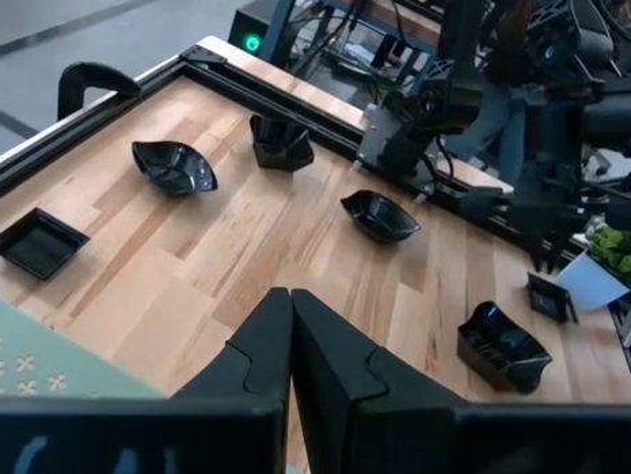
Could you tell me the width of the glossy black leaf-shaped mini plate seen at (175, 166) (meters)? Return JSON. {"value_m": 0.082}
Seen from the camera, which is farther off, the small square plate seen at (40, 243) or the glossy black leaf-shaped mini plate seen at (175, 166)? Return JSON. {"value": "glossy black leaf-shaped mini plate"}
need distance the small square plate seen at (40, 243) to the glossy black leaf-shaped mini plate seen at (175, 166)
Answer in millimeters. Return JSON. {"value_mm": 178}
